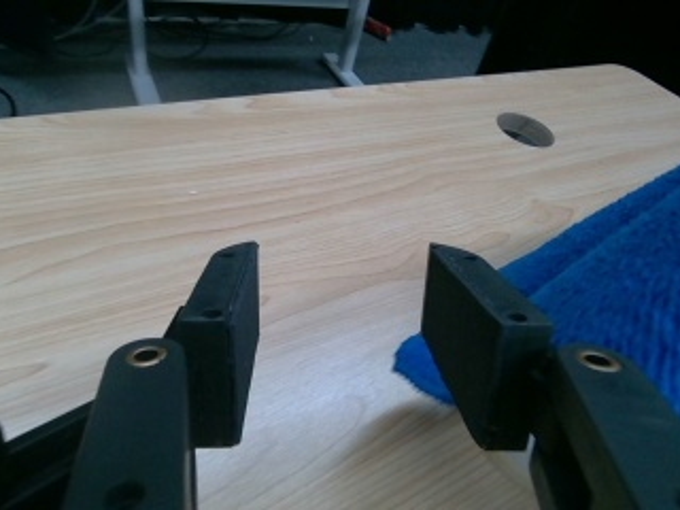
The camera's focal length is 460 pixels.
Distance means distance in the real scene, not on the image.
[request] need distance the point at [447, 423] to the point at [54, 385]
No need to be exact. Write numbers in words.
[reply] Sixteen centimetres
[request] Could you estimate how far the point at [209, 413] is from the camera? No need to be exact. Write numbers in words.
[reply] Eight centimetres
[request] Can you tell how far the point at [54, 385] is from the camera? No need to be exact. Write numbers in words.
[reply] Seventeen centimetres
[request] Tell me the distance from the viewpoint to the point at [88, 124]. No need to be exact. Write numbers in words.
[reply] Twenty-seven centimetres
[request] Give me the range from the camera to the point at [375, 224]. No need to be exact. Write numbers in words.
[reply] Twenty-seven centimetres
